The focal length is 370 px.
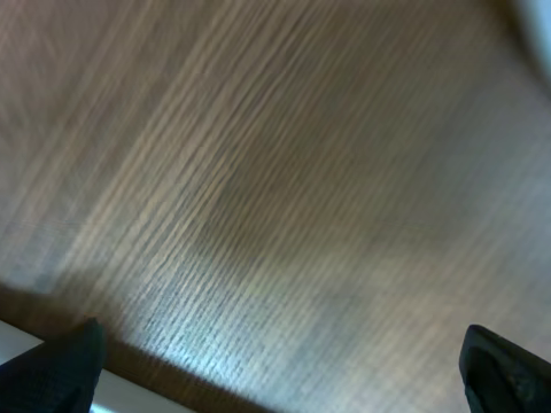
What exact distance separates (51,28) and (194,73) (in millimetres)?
55

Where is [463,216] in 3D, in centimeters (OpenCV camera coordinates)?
(5.8, 0.3, 11.4)

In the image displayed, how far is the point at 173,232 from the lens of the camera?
0.130 meters

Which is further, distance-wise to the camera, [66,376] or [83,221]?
[83,221]

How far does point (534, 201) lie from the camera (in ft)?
0.361

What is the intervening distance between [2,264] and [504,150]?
0.178 meters

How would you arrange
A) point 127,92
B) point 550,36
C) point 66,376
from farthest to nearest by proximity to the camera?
1. point 127,92
2. point 550,36
3. point 66,376

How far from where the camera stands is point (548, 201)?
109 mm

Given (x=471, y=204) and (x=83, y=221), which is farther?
(x=83, y=221)

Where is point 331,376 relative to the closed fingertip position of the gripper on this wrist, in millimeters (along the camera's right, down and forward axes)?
(17, 23, 29)

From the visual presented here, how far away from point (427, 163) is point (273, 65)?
0.189ft

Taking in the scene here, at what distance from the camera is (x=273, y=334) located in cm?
12.6

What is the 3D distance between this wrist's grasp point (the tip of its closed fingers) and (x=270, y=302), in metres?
0.031

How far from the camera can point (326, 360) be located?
0.124 m

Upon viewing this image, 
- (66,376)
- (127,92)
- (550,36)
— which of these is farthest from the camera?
(127,92)

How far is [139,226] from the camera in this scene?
131 millimetres

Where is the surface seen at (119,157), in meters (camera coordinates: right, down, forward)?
(-0.054, -0.017, 0.130)

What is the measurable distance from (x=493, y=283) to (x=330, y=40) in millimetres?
91

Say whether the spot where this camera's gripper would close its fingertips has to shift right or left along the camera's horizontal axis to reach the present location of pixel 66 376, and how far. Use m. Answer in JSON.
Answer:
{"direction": "left", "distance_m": 0.047}

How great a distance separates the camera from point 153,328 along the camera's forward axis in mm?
133

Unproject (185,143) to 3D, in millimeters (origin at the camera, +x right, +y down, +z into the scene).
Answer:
(-30, -21, 126)

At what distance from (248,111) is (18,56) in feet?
0.284

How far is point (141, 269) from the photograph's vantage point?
132mm

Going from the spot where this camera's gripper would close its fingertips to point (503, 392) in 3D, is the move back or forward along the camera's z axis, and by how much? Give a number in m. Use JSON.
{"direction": "back", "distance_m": 0.017}

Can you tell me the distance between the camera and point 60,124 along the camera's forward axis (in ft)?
0.436

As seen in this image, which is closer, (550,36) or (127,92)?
(550,36)
